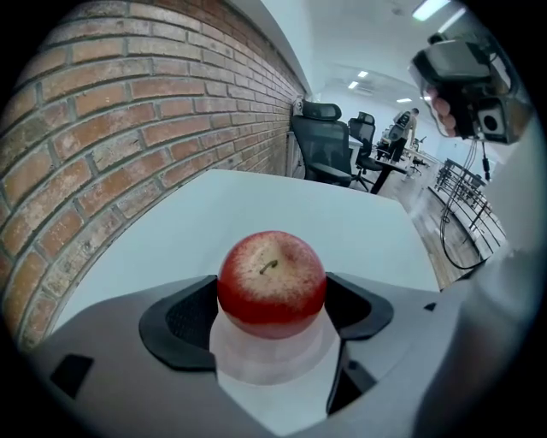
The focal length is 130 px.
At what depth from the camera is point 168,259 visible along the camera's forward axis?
158 mm

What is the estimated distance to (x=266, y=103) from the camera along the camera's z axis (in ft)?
2.142

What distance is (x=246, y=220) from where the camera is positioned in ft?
0.721

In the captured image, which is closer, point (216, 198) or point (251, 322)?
point (251, 322)

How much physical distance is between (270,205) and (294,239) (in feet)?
0.512

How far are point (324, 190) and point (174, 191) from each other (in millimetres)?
397

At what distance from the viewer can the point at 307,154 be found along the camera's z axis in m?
0.802

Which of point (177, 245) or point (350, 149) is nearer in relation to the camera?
point (177, 245)

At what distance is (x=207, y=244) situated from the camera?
182 mm

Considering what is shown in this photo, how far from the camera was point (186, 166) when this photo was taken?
1.062 ft

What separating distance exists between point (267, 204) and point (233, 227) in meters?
0.082

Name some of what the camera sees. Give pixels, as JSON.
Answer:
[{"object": "plate", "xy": [272, 364]}]

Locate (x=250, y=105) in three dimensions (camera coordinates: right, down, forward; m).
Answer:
(-0.107, -0.559, 0.525)

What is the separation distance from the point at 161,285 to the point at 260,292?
0.549 feet

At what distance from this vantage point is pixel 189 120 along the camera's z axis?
0.912ft

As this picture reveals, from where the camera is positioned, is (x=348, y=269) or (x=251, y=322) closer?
(x=251, y=322)

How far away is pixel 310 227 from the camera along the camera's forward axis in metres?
0.204

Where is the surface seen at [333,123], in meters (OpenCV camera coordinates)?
(0.472, -0.711, 0.803)
